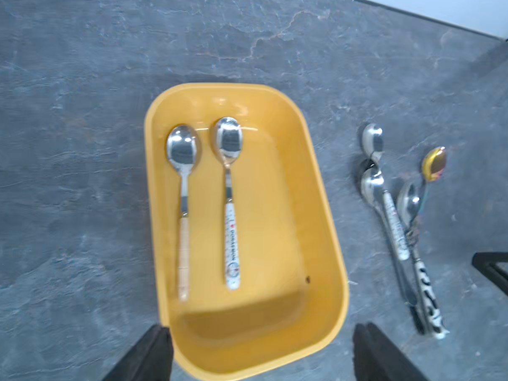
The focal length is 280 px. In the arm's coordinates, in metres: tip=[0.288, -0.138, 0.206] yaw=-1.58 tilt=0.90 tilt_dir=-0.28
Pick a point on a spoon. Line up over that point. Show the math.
Spoon: at (226, 132)
Where the gripper would land: (195, 312)
Error right in the picture ~ 0.016 m
Error up in the picture ~ 0.173 m
Picture right, in the arm's axes = (cos(yaw), sin(yaw)) = (cos(-1.58), sin(-1.58)) = (-0.009, -1.000)
Picture up, in the arm's axes = (-sin(yaw), cos(yaw)) = (1.000, -0.009)
Move = error right * picture right + error up * picture up = 0.016 * (-0.009, -1.000) + 0.173 * (1.000, -0.009) = (0.173, -0.018) m
New position = tip + move = (0.288, -0.138) + (0.173, -0.018) = (0.461, -0.156) m
Distance to move = sqrt(0.173**2 + (-0.018)**2) = 0.174 m
Lined up before moving (within 0.02 m)? 0.174 >= 0.02, so no
